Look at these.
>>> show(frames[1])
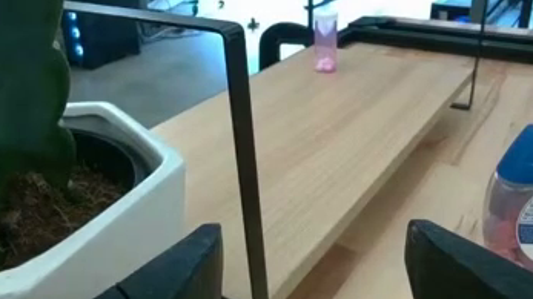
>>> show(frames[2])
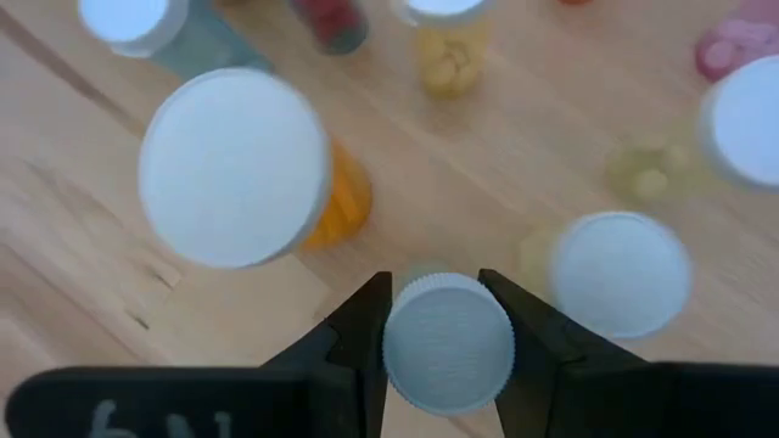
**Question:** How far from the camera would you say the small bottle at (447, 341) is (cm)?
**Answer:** 7.7 cm.

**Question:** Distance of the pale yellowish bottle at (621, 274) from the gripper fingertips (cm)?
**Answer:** 4.7 cm.

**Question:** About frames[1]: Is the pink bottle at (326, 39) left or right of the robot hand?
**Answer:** Right.

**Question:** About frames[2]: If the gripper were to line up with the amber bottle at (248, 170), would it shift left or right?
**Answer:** Left.

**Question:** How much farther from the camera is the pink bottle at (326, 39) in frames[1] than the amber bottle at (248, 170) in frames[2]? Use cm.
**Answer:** 44.2 cm.

